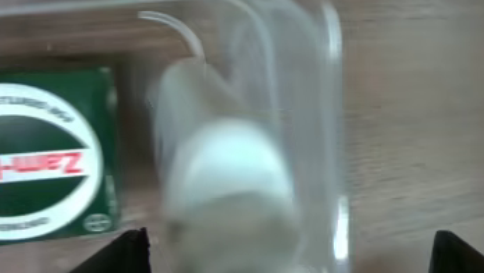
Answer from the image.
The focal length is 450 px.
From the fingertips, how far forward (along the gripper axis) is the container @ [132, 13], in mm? 105 millimetres
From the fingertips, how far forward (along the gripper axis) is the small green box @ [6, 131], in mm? 54 millimetres
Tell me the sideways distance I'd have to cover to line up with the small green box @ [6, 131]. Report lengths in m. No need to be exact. left by 0.09 metres
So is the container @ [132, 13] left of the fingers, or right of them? left
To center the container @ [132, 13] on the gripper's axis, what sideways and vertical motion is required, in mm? left by 64 millimetres; up by 21 millimetres
